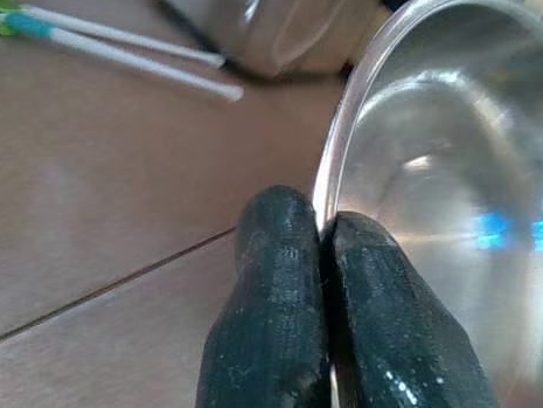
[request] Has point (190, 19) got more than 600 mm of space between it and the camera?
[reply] no
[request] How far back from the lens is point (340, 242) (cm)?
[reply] I'd say 8.1 cm.
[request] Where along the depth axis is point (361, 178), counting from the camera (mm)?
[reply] About 150 mm from the camera.
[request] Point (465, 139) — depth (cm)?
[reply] Somewhere near 18.3 cm.
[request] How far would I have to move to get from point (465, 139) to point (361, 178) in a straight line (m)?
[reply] ~0.061 m
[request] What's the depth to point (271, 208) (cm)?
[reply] Maybe 8.8 cm.
